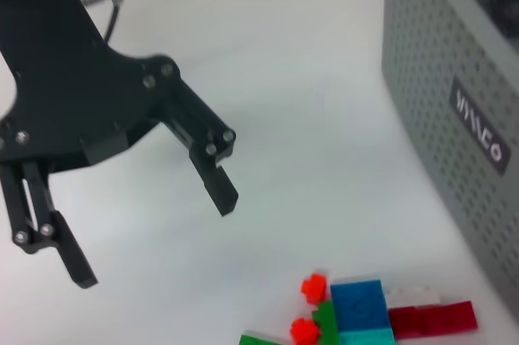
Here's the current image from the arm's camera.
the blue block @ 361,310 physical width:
0.03 m
